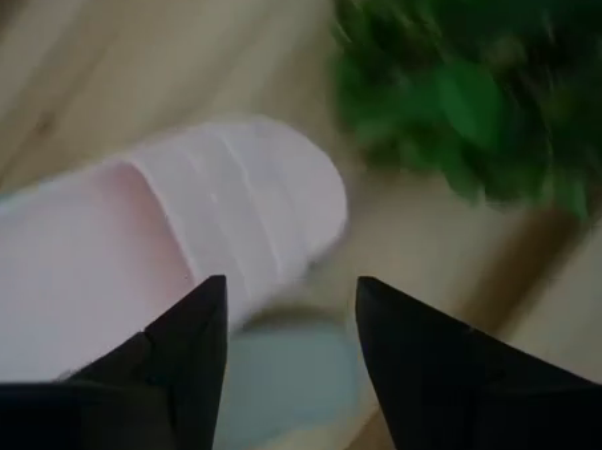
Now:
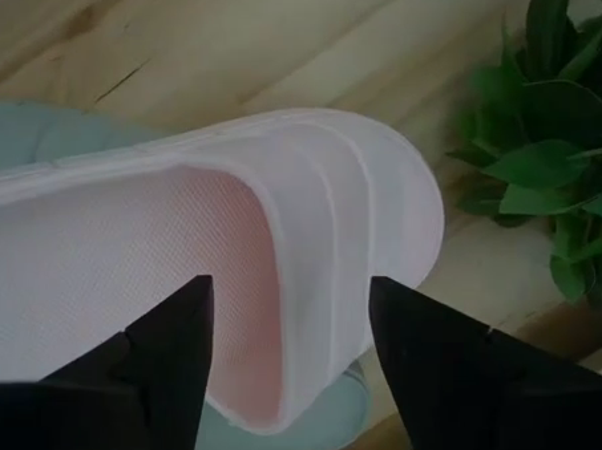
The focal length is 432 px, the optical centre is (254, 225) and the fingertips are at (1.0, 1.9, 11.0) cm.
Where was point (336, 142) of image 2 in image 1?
[211, 134]
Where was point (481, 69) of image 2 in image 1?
[336, 55]
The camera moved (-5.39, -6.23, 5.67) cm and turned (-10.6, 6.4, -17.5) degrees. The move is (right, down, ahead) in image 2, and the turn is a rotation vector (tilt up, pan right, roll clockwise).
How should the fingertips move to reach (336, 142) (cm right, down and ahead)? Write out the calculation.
In image 1: (211, 134)
Lens distortion: small
With the camera's turn undone = (211, 134) rotated by (10.6, -6.4, 17.5) degrees = (203, 28)
Shift in x = 203 - 336 = -133 px
Pixels from centre = 203 - 254 = -51 px
Depth = (focal length · move right - pixels from centre · move ahead) / shift = (432 · (-5.39) - (-51) · 5.67) / (-133) = (-2328.48 - (-289.17)) / (-133) = -2039.31 / (-133) = 15.3 cm
Right of the camera = (x - centre x) · depth / focal length = (336 - 254) · 15.3 / 432 = 2.9 cm
Down from the camera = (y - centre y) · depth / focal length = (142 - 225) · 15.3 / 432 = -2.9 cm
Offset = (right, down, depth) - fingertips = (2.9, -2.9, 15.3) - (1.0, 1.9, 11.0) = (1.9, -4.8, 4.3) cm
Between the fingers? no
